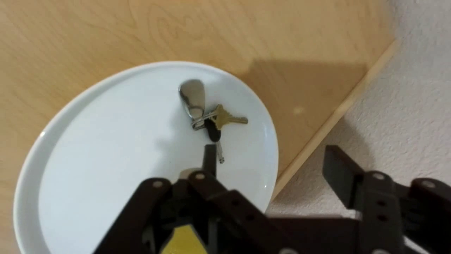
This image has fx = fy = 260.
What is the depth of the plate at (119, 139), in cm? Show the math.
Actual span ≈ 23.8 cm
Edge pixels: (17, 183), (271, 121)
Span in pixels = √((271 − 17)² + (183 − 121)²) = 261 px
Distance = focal length × actual span ÷ span in pixels = 260 × 23.8 ÷ 261 = 23.7 cm
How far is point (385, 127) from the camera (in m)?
0.477
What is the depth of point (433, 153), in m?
0.454
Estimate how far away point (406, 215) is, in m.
0.115
